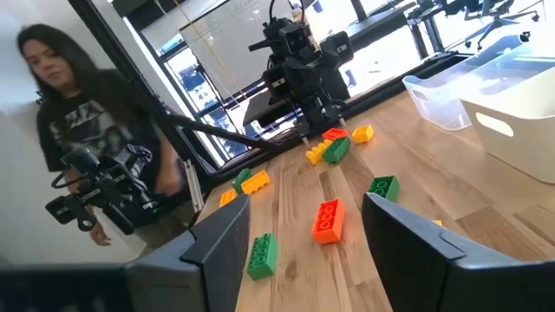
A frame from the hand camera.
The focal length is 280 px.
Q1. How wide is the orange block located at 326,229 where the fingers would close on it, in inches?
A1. It's about 1.4 inches across.

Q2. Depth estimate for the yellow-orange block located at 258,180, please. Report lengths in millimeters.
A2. About 647 millimeters.

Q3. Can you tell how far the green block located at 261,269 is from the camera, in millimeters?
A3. That's 372 millimeters.

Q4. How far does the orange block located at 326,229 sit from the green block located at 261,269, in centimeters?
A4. Approximately 10.1 centimeters.

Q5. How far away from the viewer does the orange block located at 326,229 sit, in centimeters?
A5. It's about 36.3 centimeters away.

